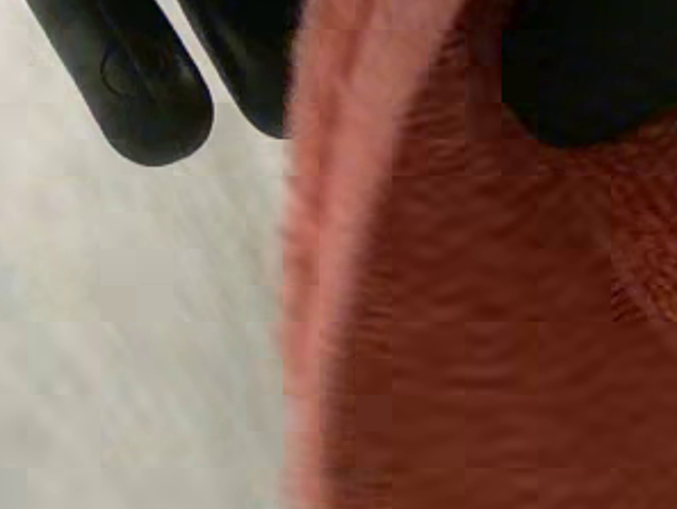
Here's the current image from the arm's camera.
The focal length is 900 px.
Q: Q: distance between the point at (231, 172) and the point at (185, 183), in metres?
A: 0.031 metres
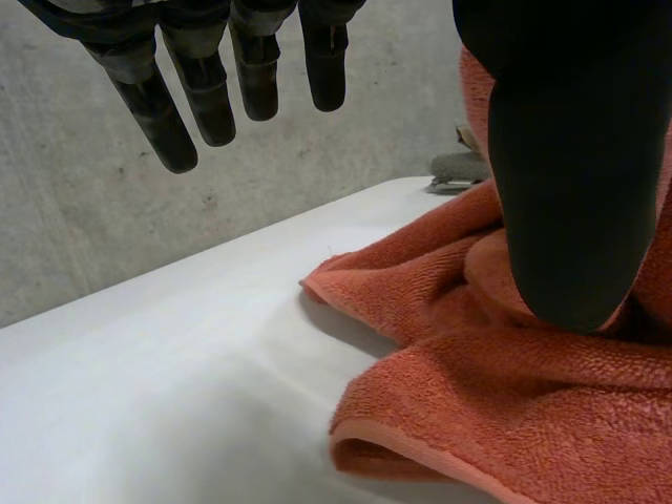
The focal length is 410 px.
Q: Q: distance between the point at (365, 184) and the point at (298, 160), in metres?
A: 0.179 metres
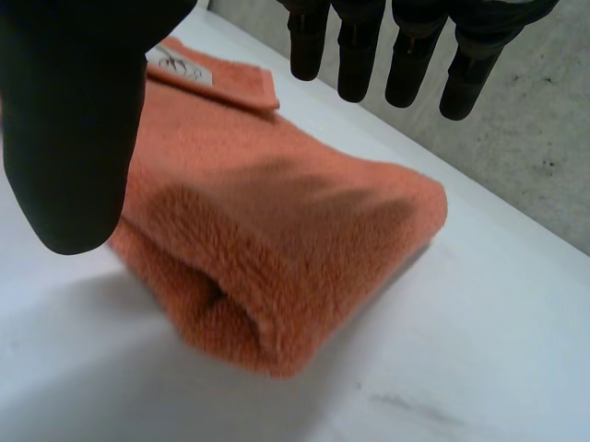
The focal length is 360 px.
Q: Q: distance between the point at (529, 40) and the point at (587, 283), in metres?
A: 0.344 metres
